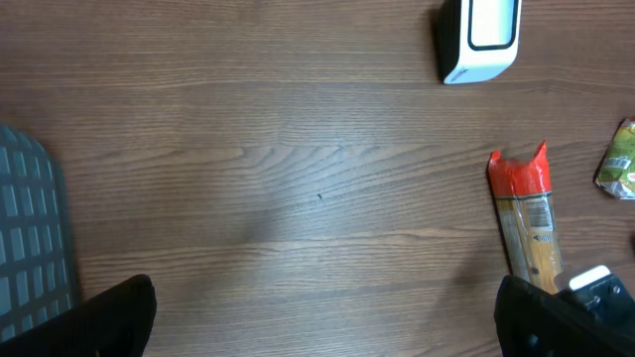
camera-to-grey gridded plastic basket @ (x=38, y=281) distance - 283 millimeters
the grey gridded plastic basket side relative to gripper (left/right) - Left
